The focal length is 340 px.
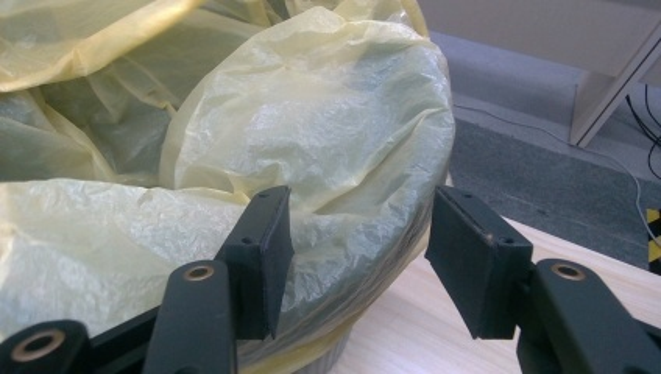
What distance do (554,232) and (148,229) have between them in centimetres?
136.0

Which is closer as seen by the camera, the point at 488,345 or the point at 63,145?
the point at 63,145

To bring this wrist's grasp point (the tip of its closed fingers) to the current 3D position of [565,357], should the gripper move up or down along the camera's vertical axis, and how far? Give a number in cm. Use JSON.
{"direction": "down", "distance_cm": 2.0}

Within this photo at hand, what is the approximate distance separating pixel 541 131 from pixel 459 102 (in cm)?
39.0

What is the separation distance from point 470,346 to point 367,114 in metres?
0.285

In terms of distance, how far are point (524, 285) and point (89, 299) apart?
0.361 ft

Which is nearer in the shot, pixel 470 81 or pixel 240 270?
pixel 240 270

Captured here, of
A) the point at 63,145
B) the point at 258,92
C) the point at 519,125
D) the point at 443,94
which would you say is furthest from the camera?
the point at 519,125

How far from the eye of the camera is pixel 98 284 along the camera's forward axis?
95mm

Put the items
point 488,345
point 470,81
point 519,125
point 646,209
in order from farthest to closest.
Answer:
point 470,81 → point 519,125 → point 646,209 → point 488,345

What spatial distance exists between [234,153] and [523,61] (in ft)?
7.272

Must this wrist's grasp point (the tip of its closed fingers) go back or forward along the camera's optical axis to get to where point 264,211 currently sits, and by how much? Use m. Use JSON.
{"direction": "back", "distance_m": 0.026}

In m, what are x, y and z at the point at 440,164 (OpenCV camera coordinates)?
(0.042, -0.009, 0.129)

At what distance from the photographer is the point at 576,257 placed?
400 millimetres

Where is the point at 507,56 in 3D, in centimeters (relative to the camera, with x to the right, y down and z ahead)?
(103.1, -75.8, 195.7)

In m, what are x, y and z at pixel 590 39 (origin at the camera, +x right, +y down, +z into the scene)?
(0.938, -0.533, 1.213)

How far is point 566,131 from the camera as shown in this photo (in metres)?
1.531

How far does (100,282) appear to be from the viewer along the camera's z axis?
0.096 m

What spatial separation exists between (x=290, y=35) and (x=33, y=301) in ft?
0.565

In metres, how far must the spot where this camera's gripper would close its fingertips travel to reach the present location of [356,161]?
0.050

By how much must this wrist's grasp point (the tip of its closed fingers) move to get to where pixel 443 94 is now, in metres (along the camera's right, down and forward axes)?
(0.043, -0.049, 0.043)

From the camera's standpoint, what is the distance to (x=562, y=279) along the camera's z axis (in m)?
0.062

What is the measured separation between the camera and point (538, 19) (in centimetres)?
124.2

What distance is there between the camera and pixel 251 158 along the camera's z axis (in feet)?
0.543

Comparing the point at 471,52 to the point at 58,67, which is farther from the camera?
the point at 471,52

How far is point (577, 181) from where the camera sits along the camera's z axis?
132.8cm

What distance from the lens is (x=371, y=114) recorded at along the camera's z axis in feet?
0.557
